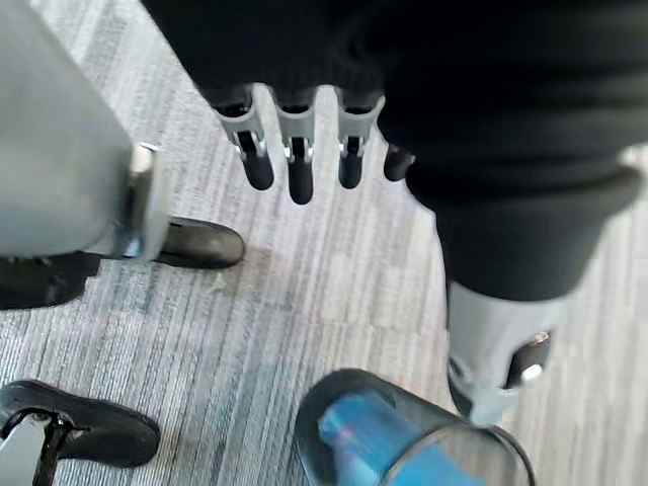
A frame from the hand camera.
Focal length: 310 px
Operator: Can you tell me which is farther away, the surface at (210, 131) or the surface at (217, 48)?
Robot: the surface at (210, 131)
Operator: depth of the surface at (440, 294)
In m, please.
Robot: 0.554 m
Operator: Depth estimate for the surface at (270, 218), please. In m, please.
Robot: 0.467 m
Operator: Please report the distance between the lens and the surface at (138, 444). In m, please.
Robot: 0.381 m
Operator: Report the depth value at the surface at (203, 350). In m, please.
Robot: 0.427 m
